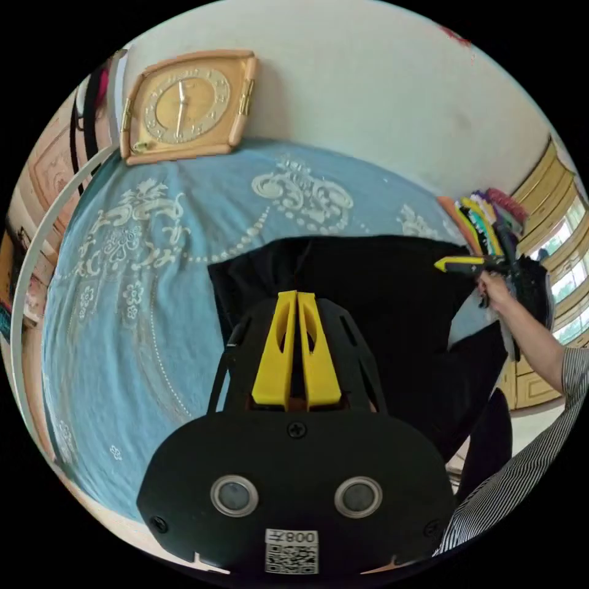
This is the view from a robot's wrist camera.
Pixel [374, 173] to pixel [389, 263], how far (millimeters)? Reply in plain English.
A string stretched from pixel [374, 173] to pixel [389, 263] would measure 449 millimeters.
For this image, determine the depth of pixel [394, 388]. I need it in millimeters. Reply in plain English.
Measured from the camera, pixel [394, 388] is 196 millimeters away.
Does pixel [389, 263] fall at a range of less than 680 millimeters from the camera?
Yep.
